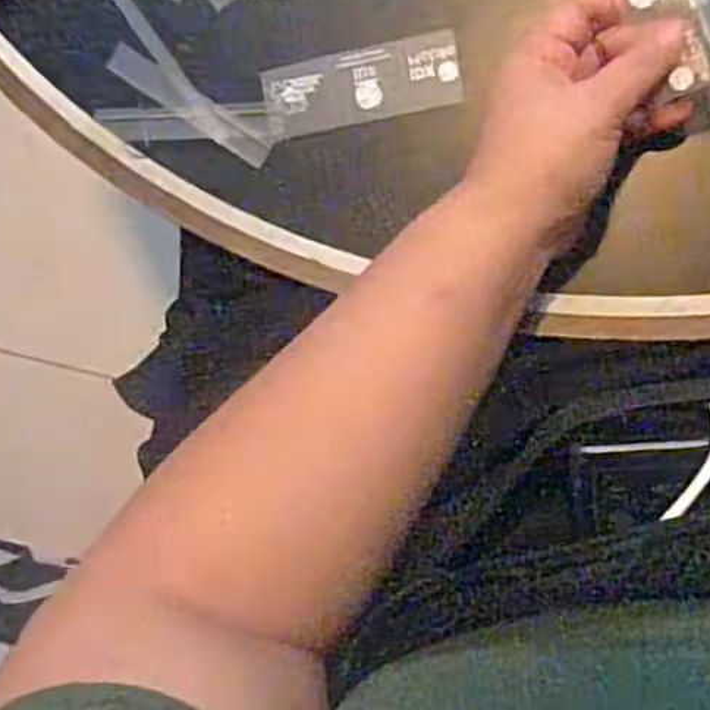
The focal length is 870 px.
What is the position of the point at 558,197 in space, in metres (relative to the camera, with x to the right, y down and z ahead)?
(0.087, -0.067, 0.358)

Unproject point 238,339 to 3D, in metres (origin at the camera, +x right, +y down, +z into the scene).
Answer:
(-0.060, -0.009, 0.472)

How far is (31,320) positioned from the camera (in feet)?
4.574

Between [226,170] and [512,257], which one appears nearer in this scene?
[512,257]

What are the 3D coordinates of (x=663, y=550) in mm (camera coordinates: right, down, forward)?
(122, 77, 332)

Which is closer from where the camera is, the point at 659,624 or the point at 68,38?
the point at 659,624

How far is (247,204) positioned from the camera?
1.515 ft

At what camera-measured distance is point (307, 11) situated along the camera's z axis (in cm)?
45.3

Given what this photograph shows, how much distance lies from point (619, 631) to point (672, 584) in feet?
0.091

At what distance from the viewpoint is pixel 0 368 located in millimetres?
1368

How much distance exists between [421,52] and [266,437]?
223mm

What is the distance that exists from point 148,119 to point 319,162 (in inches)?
3.77

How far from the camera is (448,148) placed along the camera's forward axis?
0.438 m

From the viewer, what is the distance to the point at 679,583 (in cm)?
32.9

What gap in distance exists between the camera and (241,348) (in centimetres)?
47.0

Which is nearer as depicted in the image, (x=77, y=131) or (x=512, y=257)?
(x=512, y=257)

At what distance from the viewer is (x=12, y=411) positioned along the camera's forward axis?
1.397m

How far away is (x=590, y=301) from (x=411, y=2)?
179 mm

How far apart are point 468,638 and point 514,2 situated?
0.304 m

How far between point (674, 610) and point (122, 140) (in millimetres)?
359

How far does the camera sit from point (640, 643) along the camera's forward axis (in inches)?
12.92
